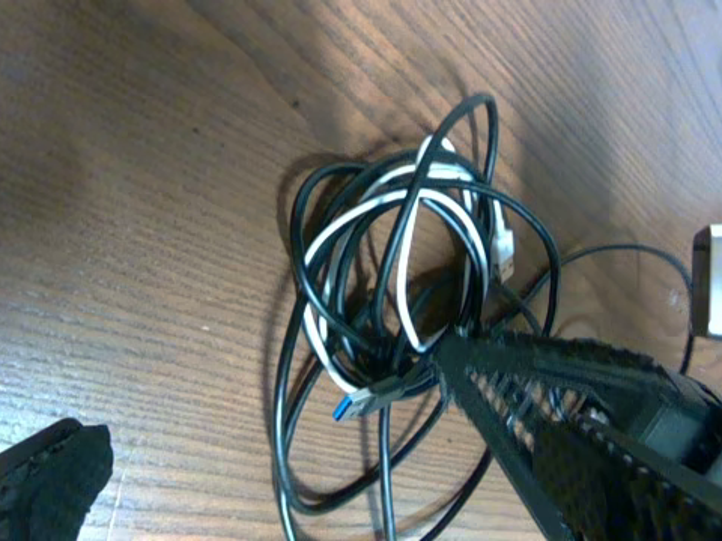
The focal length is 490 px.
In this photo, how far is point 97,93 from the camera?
0.140 meters

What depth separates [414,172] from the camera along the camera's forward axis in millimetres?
206

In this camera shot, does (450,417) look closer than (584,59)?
Yes

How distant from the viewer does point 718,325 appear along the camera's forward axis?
0.180m

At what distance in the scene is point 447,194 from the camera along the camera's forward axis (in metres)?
0.227

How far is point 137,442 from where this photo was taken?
0.159m

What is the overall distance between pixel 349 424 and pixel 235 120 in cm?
13.8

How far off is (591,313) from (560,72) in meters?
0.164

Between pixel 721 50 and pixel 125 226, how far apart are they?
1.738ft

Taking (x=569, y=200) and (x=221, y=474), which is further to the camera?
(x=569, y=200)

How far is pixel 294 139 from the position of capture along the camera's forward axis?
0.610 feet

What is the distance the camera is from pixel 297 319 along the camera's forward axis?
0.192 metres

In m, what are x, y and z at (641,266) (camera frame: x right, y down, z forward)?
(0.219, -0.003, 0.399)

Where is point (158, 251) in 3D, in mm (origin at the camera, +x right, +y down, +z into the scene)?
(-67, -6, 158)

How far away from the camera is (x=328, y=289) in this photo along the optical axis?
197mm

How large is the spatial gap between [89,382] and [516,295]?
0.226 metres

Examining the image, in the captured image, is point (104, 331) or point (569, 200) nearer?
point (104, 331)

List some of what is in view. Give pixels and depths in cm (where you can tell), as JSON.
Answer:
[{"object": "blue-tipped plug", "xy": [351, 406], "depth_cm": 20.7}, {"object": "cables", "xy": [396, 257]}]
